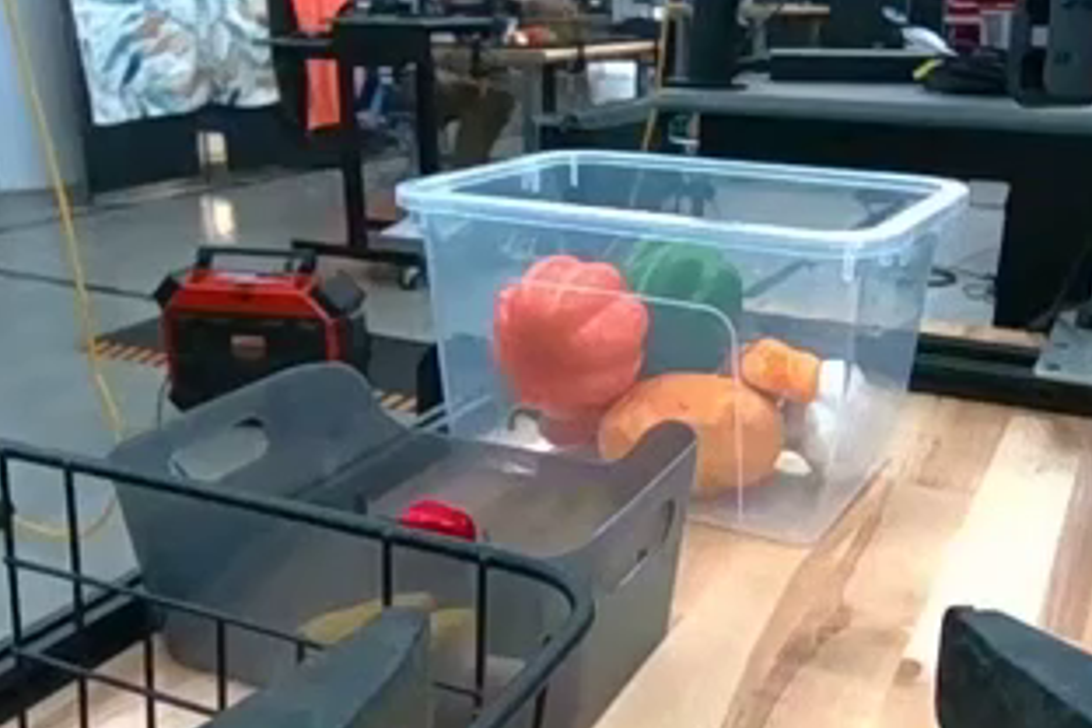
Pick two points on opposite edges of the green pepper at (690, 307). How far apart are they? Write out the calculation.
True size ~ 4.2 cm
Endpoints: (650, 309), (741, 305)
Size in pixels = sqrt((741 - 650)**2 + (309 - 305)**2) = 91 px
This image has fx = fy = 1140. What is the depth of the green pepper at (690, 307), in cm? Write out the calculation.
Distance from the camera = focal length * true size / size in pixels = 1140 * 4.2 / 91 = 52.6 cm
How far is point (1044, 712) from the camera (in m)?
0.085
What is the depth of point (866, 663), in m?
0.437
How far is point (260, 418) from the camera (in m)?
0.492
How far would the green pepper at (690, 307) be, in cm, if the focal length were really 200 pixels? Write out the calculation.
Distance from the camera = focal length * true size / size in pixels = 200 * 4.2 / 91 = 9.2 cm
